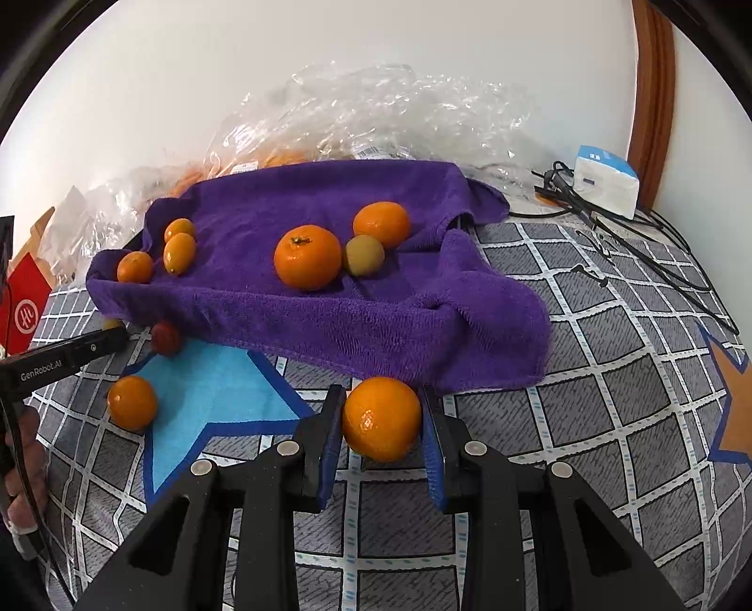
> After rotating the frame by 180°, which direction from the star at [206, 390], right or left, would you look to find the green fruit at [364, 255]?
Left.
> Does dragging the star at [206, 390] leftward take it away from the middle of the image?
Yes.
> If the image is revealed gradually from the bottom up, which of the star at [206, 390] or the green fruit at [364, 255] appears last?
The green fruit.
